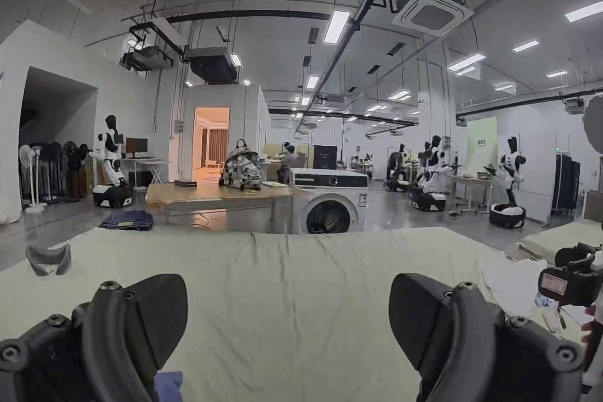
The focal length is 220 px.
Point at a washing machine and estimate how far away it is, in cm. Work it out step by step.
Pixel: (333, 208)
Endpoints: (293, 201), (367, 201)
Size in pixels = 367 - 293 = 74 px
True size ≈ 57.9 cm
Depth = focal length * true size / size in pixels = 220 * 57.9 / 74 = 172.1 cm
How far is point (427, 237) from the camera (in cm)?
101.5
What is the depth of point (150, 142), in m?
5.55
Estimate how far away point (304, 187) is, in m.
1.62
